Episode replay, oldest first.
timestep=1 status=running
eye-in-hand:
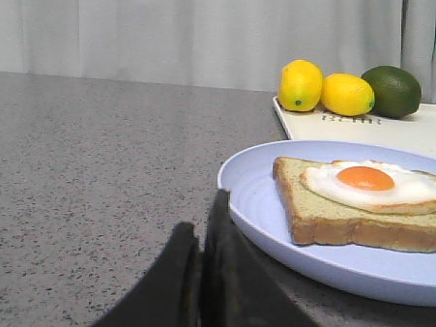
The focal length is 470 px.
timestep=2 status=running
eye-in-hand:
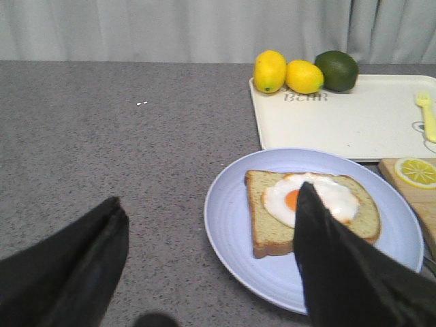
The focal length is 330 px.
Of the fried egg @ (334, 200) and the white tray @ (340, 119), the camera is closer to the fried egg.
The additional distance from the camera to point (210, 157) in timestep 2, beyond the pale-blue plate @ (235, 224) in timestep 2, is 10.6 cm.
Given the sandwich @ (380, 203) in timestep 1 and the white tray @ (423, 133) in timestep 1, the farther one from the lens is the white tray.
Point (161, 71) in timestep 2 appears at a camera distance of 69.7 cm.
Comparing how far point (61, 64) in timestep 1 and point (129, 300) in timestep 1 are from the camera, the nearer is point (129, 300) in timestep 1.
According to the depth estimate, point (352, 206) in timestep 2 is 36.2 cm from the camera.
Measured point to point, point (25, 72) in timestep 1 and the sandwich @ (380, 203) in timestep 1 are 63.5 cm apart.
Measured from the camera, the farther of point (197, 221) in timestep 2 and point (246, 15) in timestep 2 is point (246, 15) in timestep 2.
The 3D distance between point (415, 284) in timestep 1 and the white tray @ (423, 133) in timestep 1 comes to 41.4 cm.
